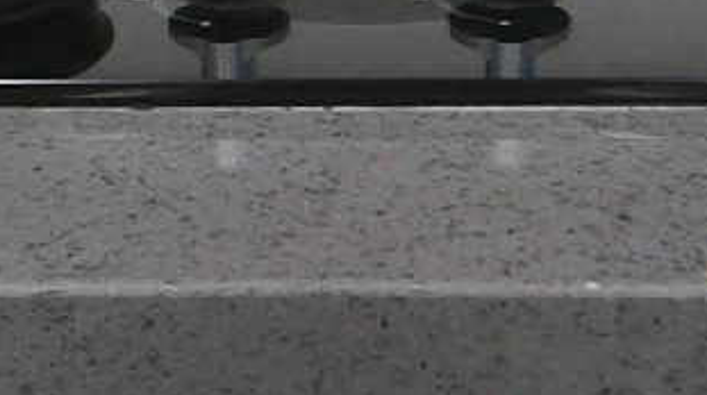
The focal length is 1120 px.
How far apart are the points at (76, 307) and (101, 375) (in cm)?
1.8
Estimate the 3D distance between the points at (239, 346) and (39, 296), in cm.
4.3
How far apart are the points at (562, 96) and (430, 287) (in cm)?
9.7
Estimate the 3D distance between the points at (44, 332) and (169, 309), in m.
0.027
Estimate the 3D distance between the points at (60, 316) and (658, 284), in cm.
12.5
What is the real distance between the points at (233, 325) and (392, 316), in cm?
3.3
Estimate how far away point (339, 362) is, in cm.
23.8
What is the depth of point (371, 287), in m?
0.232
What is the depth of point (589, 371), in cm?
23.7
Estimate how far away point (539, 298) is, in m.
0.231
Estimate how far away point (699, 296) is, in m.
0.233
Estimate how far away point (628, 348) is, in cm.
23.5
